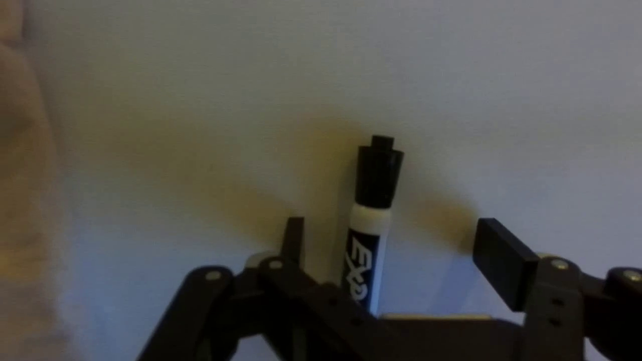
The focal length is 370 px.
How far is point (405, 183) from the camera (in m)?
0.159
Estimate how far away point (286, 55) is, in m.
0.146
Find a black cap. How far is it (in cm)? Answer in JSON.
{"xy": [379, 158], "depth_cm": 14.2}
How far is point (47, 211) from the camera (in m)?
0.153
